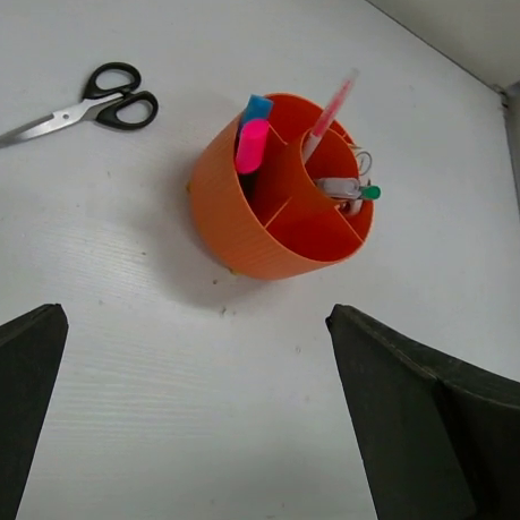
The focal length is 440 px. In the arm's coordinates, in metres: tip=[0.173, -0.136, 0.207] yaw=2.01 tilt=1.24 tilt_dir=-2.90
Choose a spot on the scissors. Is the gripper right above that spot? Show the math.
Scissors: pixel (102, 103)
Spot straight below the gripper: (67, 351)
Error right in the image ≈ 0.009 m
Error up in the image ≈ 0.209 m
Image right, in the arm's axes = (cos(yaw), sin(yaw)) = (cos(2.01), sin(2.01)) = (-0.425, 0.905)
Image up, in the arm's axes = (-sin(yaw), cos(yaw)) = (-0.905, -0.425)
Move = error right * image right + error up * image up = 0.009 * (-0.425, 0.905) + 0.209 * (-0.905, -0.425) = (-0.193, -0.081) m
Target = tip + move = (0.173, -0.136) + (-0.193, -0.081) = (-0.020, -0.217) m
Distance to move = sqrt((-0.193)^2 + (-0.081)^2) = 0.209 m
Lined up (within 0.02 m)? 0.209 >= 0.02, so no
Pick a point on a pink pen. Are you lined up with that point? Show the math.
Pink pen: pixel (253, 135)
Spot straight below the gripper: (67, 351)
Error right in the image ≈ 0.089 m
Error up in the image ≈ 0.140 m
Image right, in the arm's axes = (cos(yaw), sin(yaw)) = (cos(2.01), sin(2.01)) = (-0.425, 0.905)
Image up, in the arm's axes = (-sin(yaw), cos(yaw)) = (-0.905, -0.425)
Move = error right * image right + error up * image up = 0.089 * (-0.425, 0.905) + 0.140 * (-0.905, -0.425) = (-0.165, 0.021) m
Target = tip + move = (0.173, -0.136) + (-0.165, 0.021) = (0.008, -0.115) m
Distance to move = sqrt((-0.165)^2 + 0.021^2) = 0.166 m
Lined up (within 0.02 m)? 0.166 >= 0.02, so no
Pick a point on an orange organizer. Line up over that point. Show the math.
Orange organizer: pixel (291, 230)
Spot straight below the gripper: (67, 351)
Error right in the image ≈ 0.174 m
Error up in the image ≈ 0.107 m
Image right, in the arm's axes = (cos(yaw), sin(yaw)) = (cos(2.01), sin(2.01)) = (-0.425, 0.905)
Image up, in the arm's axes = (-sin(yaw), cos(yaw)) = (-0.905, -0.425)
Move = error right * image right + error up * image up = 0.174 * (-0.425, 0.905) + 0.107 * (-0.905, -0.425) = (-0.171, 0.112) m
Target = tip + move = (0.173, -0.136) + (-0.171, 0.112) = (0.002, -0.024) m
Distance to move = sqrt((-0.171)^2 + 0.112^2) = 0.204 m
Already lined up (within 0.02 m)? 0.204 >= 0.02, so no
